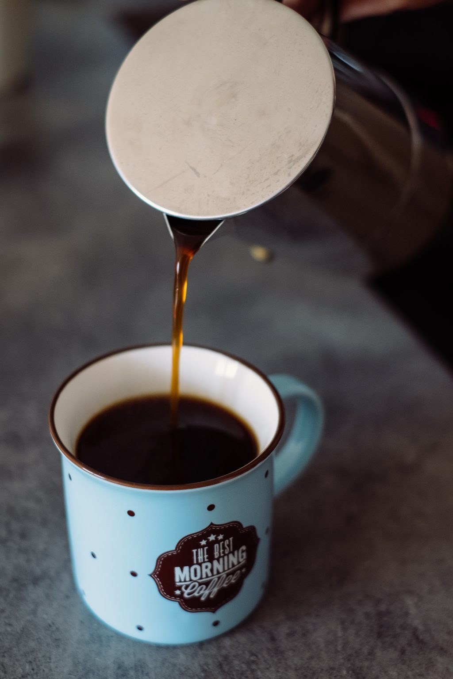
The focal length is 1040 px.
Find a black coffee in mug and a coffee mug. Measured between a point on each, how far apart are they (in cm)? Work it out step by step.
Black coffee in mug: at (163, 443), depth ≈ 40.6 cm
Coffee mug: at (185, 524), depth ≈ 35.5 cm
Offset across the image ≈ 2.5 cm
Depth offset = 40.6 − 35.5 = 5.1 cm
Total distance = √(offset across the image² + depth offset²) = √(2.5² + 5.1²) = 5.7 cm
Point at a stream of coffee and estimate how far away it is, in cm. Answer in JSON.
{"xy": [185, 254], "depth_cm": 38.3}
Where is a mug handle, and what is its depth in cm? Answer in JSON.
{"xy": [299, 430], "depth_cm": 42.8}
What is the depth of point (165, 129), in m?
0.356
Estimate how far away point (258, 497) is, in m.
0.372
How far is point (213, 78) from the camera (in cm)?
35.7
